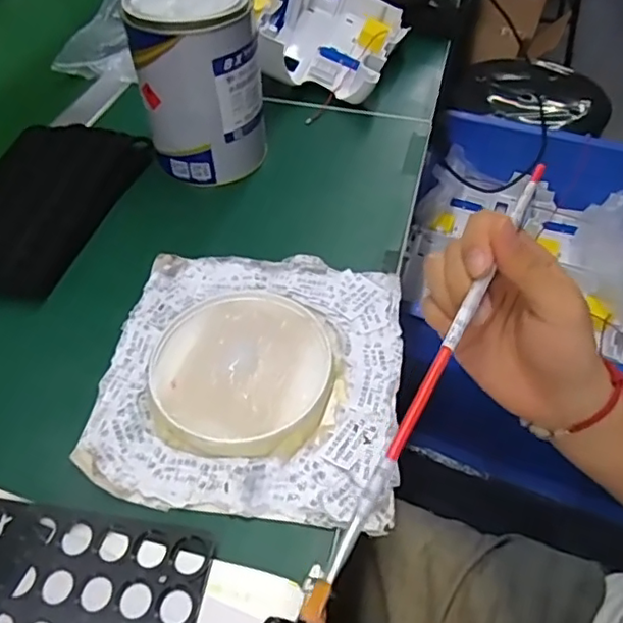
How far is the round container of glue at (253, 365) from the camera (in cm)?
40.1
